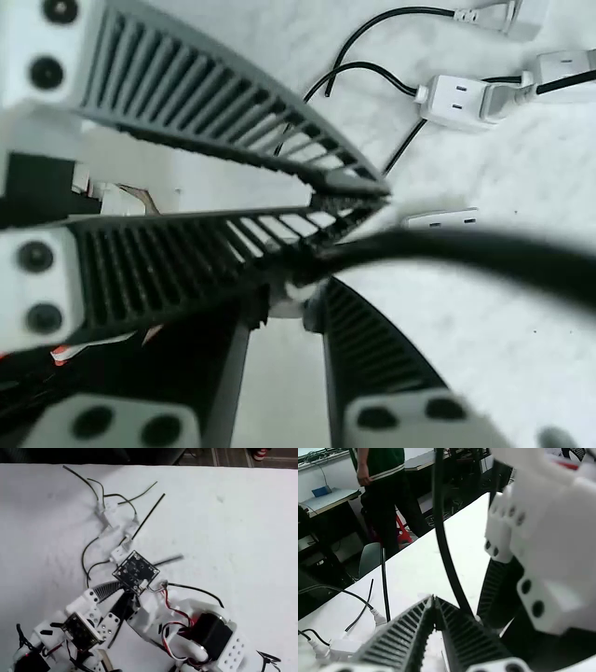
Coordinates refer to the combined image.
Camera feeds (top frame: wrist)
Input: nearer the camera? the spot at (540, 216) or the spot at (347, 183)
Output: the spot at (347, 183)
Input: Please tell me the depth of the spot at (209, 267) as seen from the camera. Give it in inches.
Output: 3.6 inches
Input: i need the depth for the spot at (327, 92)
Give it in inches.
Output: 12.0 inches
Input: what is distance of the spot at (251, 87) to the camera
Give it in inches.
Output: 3.3 inches
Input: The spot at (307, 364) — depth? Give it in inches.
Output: 10.6 inches
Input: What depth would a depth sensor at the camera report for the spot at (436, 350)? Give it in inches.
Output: 10.6 inches
